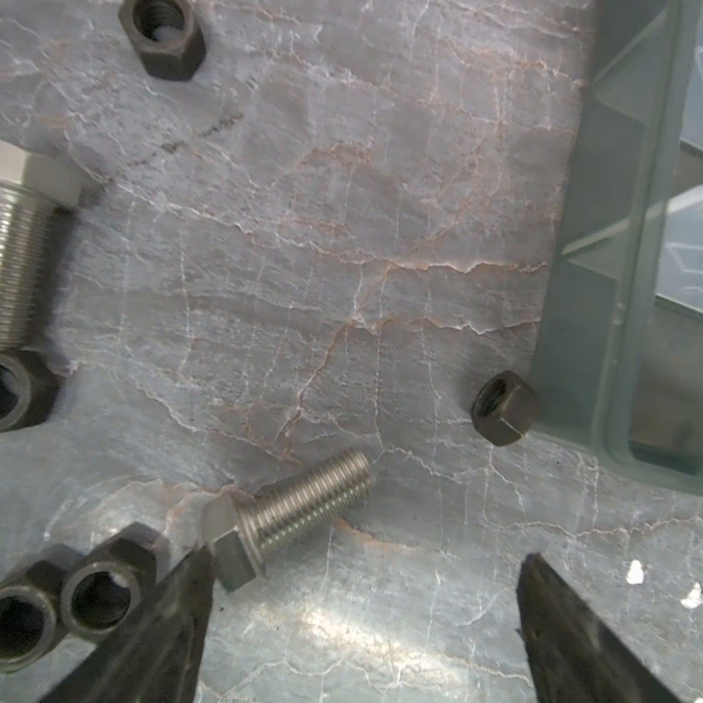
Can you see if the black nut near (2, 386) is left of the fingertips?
Yes.
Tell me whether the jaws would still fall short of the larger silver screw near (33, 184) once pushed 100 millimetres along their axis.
No.
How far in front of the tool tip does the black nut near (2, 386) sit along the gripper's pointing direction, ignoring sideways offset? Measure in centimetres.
3.7 centimetres.
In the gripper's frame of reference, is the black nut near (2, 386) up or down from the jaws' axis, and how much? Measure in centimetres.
2.7 centimetres up.
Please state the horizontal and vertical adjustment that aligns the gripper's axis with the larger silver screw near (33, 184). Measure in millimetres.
83 millimetres to the left, 78 millimetres up.
